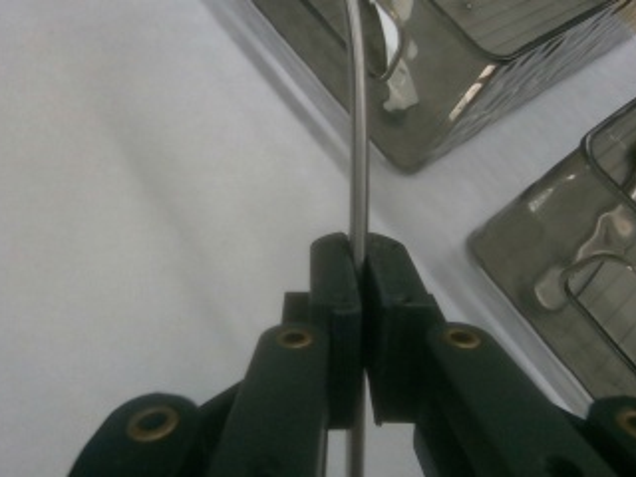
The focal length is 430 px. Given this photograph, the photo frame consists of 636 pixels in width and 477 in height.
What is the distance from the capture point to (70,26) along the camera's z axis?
20.2cm

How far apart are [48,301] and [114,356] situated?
31 millimetres

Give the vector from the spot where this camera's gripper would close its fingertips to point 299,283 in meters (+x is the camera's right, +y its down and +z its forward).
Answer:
(-0.016, 0.012, 0.066)

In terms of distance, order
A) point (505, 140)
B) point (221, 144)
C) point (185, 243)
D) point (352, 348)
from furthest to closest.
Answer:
point (505, 140), point (221, 144), point (185, 243), point (352, 348)

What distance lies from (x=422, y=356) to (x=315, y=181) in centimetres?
13.8

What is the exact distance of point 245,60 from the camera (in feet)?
0.717

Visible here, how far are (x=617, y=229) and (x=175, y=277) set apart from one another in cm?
15.5

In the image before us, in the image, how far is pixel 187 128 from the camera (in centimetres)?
19.5

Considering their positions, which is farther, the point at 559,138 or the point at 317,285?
the point at 559,138

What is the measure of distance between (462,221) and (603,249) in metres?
0.070

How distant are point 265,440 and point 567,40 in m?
0.203

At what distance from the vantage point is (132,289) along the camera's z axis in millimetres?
161

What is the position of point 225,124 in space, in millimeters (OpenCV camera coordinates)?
(-43, -53, 200)

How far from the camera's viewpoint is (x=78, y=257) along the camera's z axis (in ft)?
0.527

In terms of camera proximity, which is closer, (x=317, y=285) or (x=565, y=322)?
(x=317, y=285)

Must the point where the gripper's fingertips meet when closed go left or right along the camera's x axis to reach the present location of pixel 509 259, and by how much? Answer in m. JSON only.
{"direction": "right", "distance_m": 0.073}

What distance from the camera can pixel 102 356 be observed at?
0.490 feet

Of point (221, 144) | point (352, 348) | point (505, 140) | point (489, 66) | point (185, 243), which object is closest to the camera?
point (352, 348)

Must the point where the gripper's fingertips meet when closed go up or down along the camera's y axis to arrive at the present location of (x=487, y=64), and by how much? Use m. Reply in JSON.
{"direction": "up", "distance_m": 0.065}

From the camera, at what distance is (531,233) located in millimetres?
168

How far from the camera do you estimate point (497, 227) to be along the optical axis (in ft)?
0.611

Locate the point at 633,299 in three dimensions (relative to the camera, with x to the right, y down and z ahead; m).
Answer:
(0.108, 0.021, 0.148)

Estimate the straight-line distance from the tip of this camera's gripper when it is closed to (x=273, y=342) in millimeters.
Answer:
49

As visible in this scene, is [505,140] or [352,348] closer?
[352,348]

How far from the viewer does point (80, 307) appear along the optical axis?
154 mm

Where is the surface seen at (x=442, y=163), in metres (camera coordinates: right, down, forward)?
(0.064, -0.038, 0.222)

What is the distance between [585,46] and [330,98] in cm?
13.4
